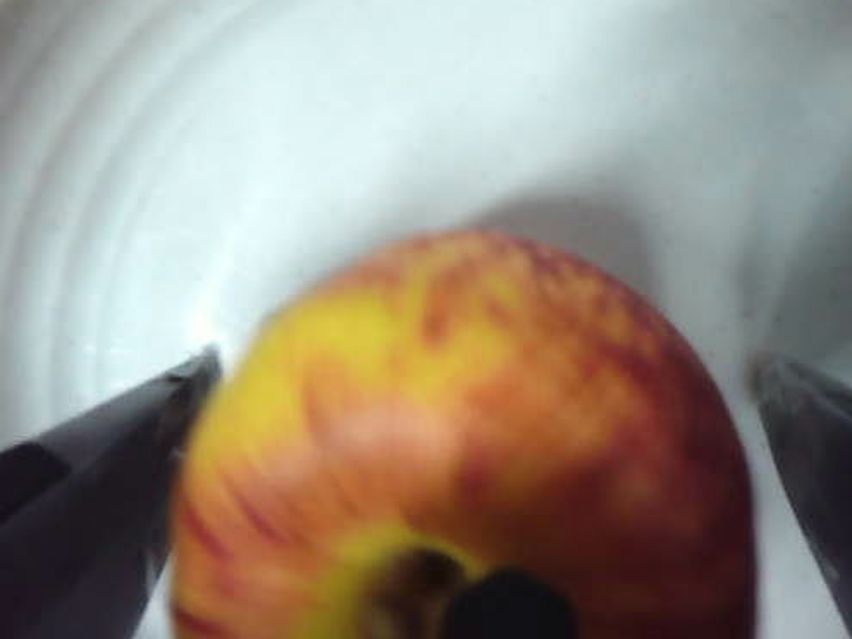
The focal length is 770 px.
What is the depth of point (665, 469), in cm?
7.1
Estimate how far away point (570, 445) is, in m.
0.070
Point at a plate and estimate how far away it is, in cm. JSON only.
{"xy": [713, 54], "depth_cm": 12.3}
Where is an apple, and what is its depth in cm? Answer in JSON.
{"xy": [472, 407], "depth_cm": 7.1}
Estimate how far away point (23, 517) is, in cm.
8.1
